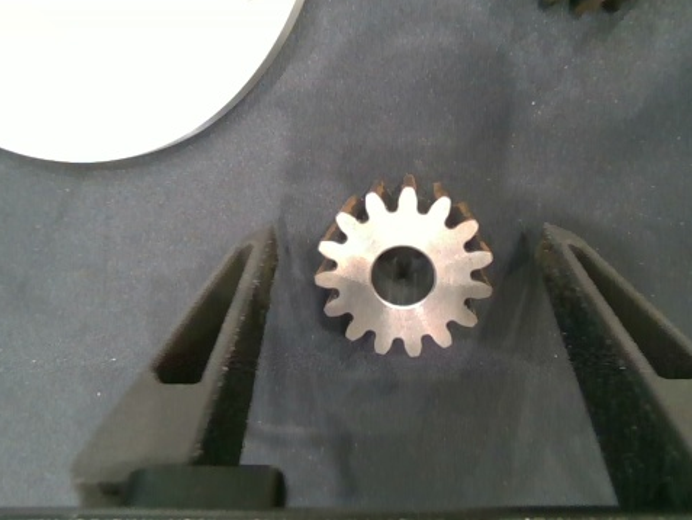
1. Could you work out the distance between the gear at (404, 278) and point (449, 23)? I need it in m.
0.066 metres
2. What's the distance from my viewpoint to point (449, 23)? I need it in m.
0.116 metres
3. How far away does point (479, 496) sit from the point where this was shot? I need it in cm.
15.3 centimetres
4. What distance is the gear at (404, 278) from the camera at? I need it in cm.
13.2 centimetres
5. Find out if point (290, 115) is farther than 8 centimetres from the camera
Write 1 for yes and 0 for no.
1
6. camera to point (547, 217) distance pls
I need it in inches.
4.9 inches
